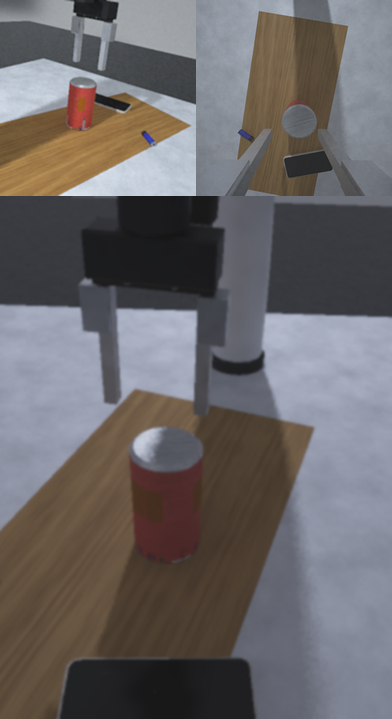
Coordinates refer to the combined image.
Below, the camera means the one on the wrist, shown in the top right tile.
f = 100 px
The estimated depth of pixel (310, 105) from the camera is 11.7 in.
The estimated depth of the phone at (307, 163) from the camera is 11.8 in.
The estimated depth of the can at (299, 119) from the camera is 6.9 in.
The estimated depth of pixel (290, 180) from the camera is 12.3 in.
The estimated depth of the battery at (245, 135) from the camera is 11.6 in.
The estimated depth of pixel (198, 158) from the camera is 12.5 in.
